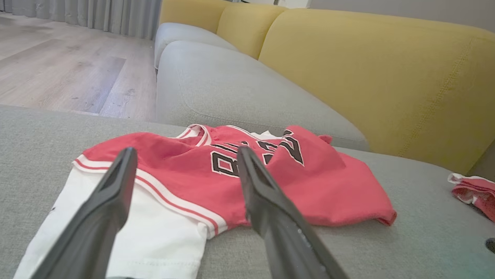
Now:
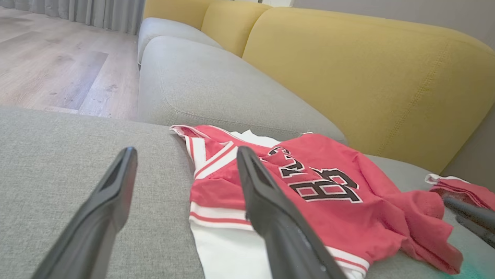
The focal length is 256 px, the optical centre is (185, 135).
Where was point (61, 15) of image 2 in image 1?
[80, 22]
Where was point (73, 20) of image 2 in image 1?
[91, 27]
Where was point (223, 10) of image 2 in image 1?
[238, 13]
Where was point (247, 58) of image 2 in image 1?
[263, 60]
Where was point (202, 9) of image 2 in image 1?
[217, 12]
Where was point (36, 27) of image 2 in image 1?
[57, 35]
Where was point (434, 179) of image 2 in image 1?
[457, 179]
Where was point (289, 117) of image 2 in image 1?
[307, 118]
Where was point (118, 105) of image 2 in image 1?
[136, 109]
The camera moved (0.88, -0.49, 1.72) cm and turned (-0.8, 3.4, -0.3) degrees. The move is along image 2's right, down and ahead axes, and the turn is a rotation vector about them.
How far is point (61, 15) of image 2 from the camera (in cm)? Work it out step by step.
Same point in image 1: (80, 22)
Lens distortion: small
With the camera's turn undone = (80, 22) rotated by (0.8, -3.4, 0.3) degrees = (62, 14)
Parallax in x = 62 - 61 = 1 px, too small to triangulate
Depth: about 316.9 cm
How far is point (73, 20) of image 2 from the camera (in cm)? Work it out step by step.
Same point in image 1: (91, 27)
Lens distortion: small
With the camera's turn undone = (91, 27) rotated by (0.8, -3.4, 0.3) degrees = (73, 20)
Parallax in x = 73 - 73 = 0 px, too small to triangulate
Depth: about 319.6 cm
